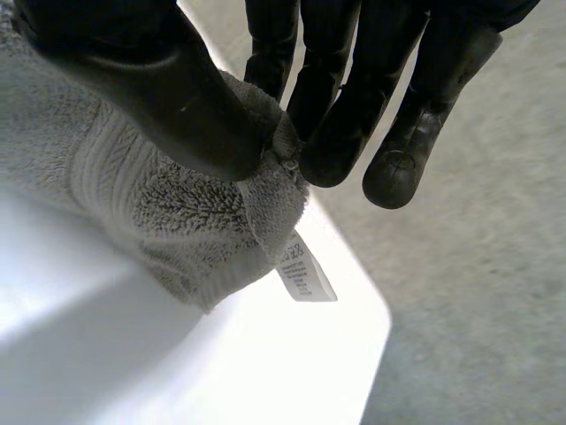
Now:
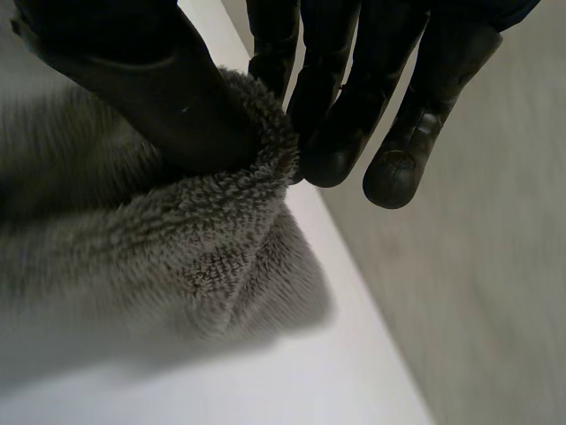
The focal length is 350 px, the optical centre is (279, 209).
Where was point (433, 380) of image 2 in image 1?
[345, 213]
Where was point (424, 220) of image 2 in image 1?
hidden
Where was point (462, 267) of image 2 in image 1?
hidden
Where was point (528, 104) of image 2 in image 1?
out of view
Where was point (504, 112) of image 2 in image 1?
out of view
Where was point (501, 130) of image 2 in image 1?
out of view
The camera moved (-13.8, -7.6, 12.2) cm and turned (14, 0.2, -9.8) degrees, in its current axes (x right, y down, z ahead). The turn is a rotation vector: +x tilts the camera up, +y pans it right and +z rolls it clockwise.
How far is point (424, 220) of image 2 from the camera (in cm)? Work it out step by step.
Match in image 1: hidden, so can't triangulate
Depth by eye ~ 57.4 cm
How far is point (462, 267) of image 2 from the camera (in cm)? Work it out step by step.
Match in image 1: hidden, so can't triangulate
Depth by eye ~ 54.7 cm
